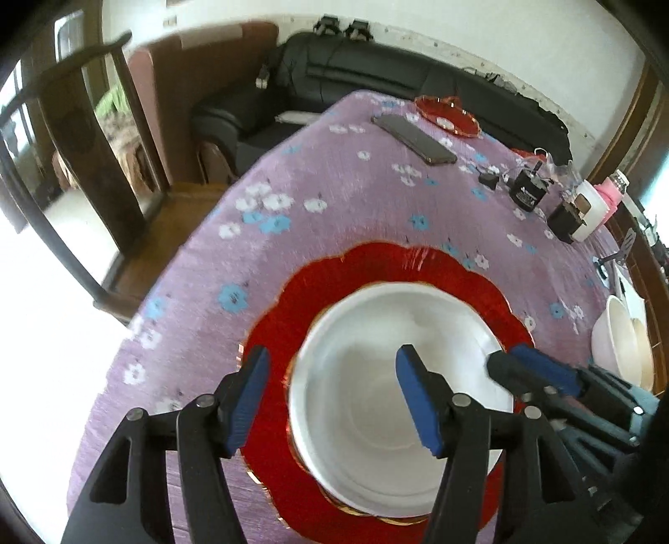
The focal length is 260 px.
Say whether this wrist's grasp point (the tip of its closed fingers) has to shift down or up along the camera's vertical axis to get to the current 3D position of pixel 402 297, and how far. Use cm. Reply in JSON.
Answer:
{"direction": "up", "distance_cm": 2.5}

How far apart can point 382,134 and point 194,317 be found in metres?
0.375

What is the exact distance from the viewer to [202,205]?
60.2cm

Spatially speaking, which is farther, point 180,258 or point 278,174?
point 278,174

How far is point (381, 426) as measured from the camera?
0.145m

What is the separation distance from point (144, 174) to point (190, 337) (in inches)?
52.50

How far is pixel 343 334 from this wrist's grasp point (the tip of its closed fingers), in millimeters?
12

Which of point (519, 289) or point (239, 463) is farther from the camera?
point (519, 289)

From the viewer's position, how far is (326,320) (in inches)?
5.17

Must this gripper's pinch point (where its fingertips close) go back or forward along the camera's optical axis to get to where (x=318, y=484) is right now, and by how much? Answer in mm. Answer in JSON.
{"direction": "back", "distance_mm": 28}

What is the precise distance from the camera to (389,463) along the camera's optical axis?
0.121 m

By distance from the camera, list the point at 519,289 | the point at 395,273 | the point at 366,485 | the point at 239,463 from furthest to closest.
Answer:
1. the point at 519,289
2. the point at 395,273
3. the point at 239,463
4. the point at 366,485

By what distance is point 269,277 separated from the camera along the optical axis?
18.9cm

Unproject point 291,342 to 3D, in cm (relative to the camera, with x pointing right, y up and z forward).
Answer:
(-2.3, -3.3, 13.7)

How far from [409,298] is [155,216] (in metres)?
0.700

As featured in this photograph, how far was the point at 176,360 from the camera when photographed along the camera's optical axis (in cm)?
14.6

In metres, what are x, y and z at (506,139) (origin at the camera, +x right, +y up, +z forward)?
(0.959, 0.783, 1.021)

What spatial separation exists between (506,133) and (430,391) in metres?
1.556

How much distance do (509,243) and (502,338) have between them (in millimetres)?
176

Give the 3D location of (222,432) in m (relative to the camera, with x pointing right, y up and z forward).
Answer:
(-0.035, -0.047, 0.065)

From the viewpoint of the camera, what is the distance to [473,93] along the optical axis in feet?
3.070

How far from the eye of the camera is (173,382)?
0.451 feet

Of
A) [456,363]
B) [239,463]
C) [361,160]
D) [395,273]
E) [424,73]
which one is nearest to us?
[239,463]

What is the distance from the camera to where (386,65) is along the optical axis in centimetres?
96.3

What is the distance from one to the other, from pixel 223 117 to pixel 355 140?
0.895 meters

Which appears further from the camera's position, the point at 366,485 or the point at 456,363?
the point at 456,363

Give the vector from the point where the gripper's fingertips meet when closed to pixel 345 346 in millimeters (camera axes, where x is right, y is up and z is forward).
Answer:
(7, -2, 12)
